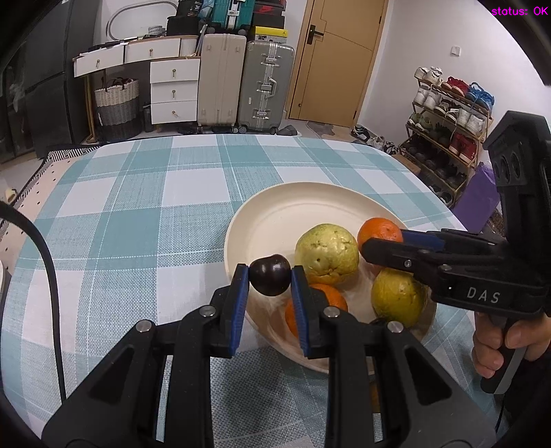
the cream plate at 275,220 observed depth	20.6 centimetres
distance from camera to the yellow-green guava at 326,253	13.2 centimetres
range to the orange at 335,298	12.2 centimetres
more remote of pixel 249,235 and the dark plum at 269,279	Pixel 249,235
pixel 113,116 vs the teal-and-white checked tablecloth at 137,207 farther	Pixel 113,116
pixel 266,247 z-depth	18.3 centimetres
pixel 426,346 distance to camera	12.5 centimetres
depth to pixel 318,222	21.8 centimetres
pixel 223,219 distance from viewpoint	20.8 centimetres
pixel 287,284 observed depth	12.0 centimetres
